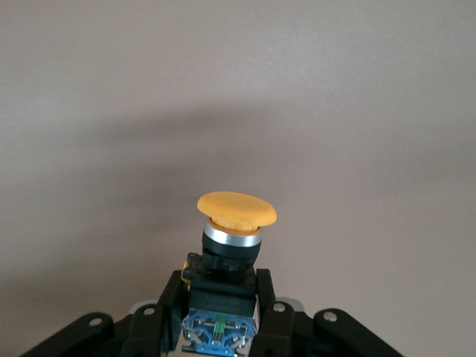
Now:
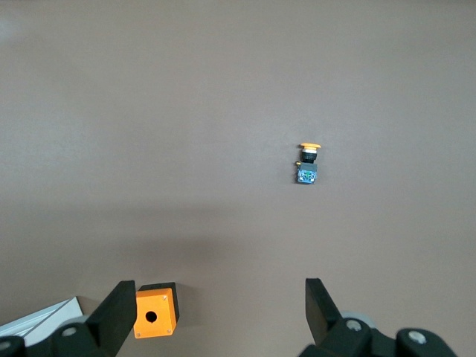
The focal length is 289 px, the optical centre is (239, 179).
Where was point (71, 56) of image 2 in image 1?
out of view
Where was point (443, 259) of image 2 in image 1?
out of view
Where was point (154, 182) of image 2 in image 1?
[71, 205]
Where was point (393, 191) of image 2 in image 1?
[448, 163]
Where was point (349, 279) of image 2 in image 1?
[380, 293]
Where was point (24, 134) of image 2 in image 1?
out of view
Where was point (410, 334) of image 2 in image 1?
on the gripper
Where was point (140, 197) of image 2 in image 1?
[58, 229]
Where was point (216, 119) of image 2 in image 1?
[139, 89]
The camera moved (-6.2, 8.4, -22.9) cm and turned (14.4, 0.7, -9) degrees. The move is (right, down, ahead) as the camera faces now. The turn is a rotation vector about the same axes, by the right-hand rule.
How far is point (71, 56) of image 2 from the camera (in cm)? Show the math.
Match in image 1: out of view, so can't triangulate
Depth by eye ≈ 57.7 cm
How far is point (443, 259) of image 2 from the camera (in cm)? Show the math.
Match in image 1: out of view, so can't triangulate
Depth by eye ≈ 57.6 cm
